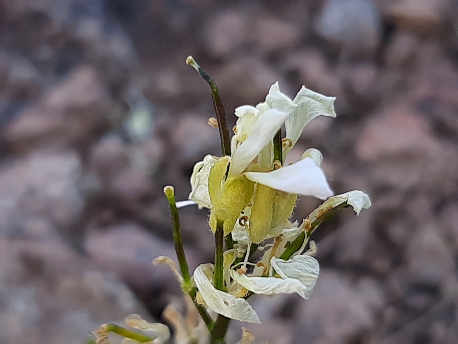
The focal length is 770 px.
> need width of the flower cluster seen at (264,203)
Use millimeters.
17 millimetres
> What length does the green stem seen at (183,257) have, in millimeters?
15 millimetres
> How far does the wilted white petal seen at (296,178) lie from the point of view of this shot, in millimeters?
69 millimetres
